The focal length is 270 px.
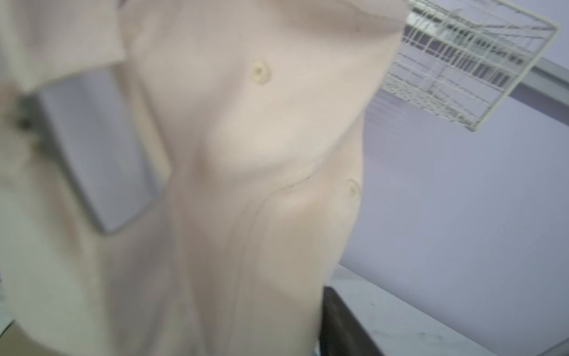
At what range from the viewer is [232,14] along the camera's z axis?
0.07m

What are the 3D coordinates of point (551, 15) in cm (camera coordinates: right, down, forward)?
(30.0, -17.3, 32.7)

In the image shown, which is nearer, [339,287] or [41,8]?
[41,8]

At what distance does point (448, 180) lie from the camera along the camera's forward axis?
446mm

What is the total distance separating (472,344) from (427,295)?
0.11 meters

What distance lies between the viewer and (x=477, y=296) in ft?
1.75

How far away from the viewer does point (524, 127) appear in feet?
1.29

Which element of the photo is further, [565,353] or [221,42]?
[565,353]

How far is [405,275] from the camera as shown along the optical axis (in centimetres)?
54.1

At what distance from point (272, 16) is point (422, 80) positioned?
36.5 centimetres

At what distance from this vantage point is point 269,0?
73 millimetres

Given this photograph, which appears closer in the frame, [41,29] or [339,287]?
[41,29]

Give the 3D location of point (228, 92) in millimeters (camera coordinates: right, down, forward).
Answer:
(-17, -24, 76)

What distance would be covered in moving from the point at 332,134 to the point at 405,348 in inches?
19.31

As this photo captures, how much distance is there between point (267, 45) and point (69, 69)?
0.05 m

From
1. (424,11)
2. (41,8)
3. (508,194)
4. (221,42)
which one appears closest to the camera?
(41,8)

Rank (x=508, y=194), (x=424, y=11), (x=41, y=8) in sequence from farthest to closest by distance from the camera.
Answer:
(x=508, y=194) > (x=424, y=11) > (x=41, y=8)

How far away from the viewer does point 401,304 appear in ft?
1.77

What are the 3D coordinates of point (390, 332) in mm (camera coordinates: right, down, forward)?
(165, 228, 478)

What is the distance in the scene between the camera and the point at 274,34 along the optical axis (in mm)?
78

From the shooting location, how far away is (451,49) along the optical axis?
344 mm

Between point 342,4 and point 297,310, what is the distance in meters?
0.08

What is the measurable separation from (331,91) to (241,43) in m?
0.03
